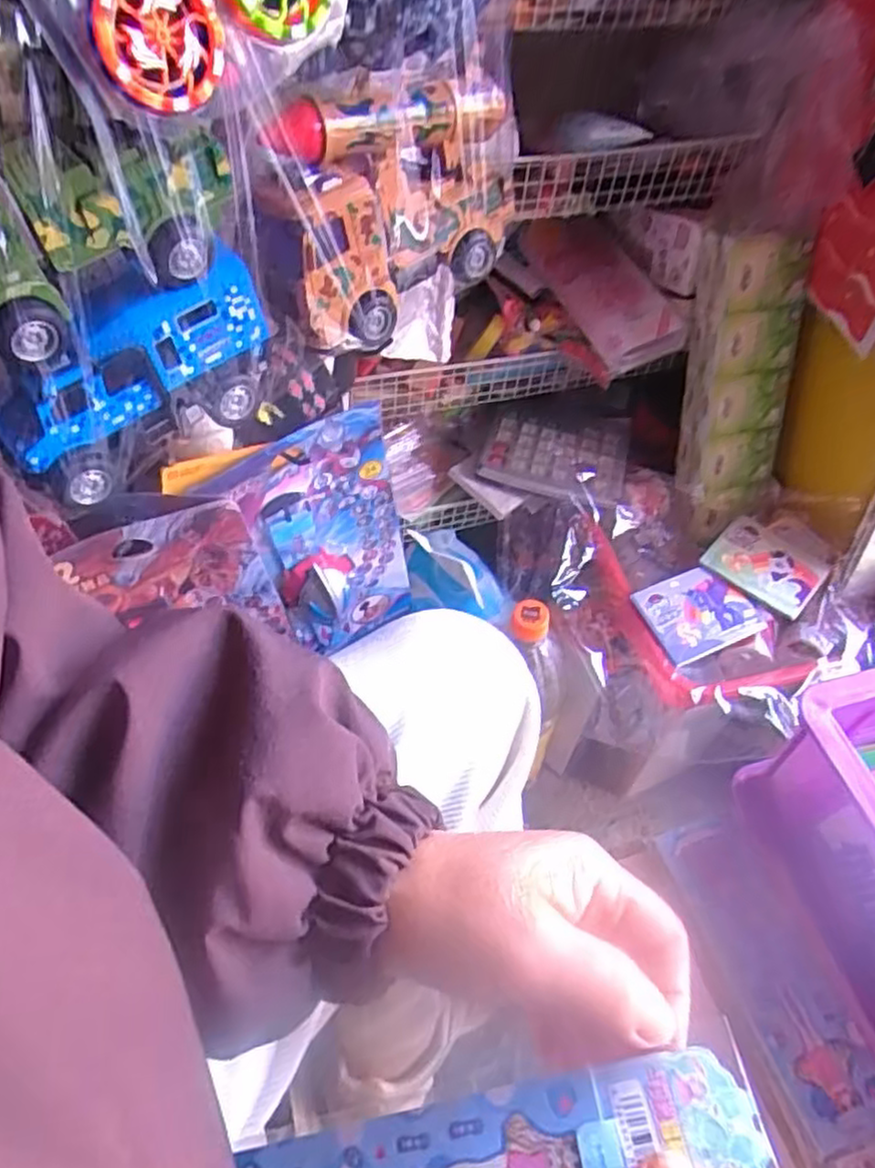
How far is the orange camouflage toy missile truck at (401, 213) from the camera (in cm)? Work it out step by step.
Edge pixels: (382, 71), (382, 350)
Physical size ≈ 15.4 cm
Size in pixels = 350 − 71 = 279 px
Focal length ≈ 730 px
Distance = focal length × physical size ÷ size in pixels = 730 × 15.4 ÷ 279 = 40.3 cm
